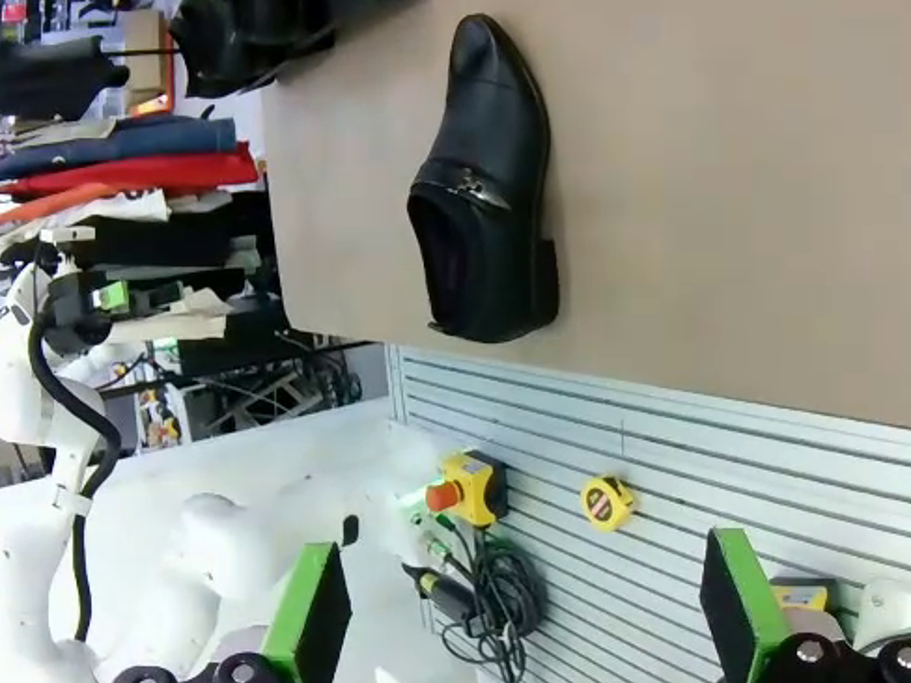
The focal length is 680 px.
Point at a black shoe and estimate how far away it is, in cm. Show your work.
Pixel: (473, 204)
Endpoints: (415, 183), (544, 175)
Size in pixels = sqrt((544 - 415)**2 + (183 - 175)**2) = 129 px
True size ~ 10.1 cm
Distance from the camera = focal length * true size / size in pixels = 680 * 10.1 / 129 = 53.2 cm
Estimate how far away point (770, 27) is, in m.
0.355
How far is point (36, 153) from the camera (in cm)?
137.9
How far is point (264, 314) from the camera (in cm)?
302.9
